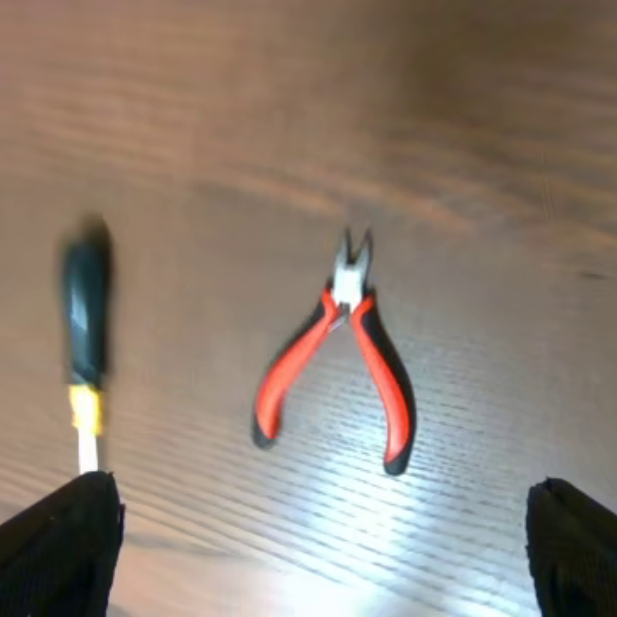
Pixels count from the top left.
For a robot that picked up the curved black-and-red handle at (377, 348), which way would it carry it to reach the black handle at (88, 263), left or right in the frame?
left

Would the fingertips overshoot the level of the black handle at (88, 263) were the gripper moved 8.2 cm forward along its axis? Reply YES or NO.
NO

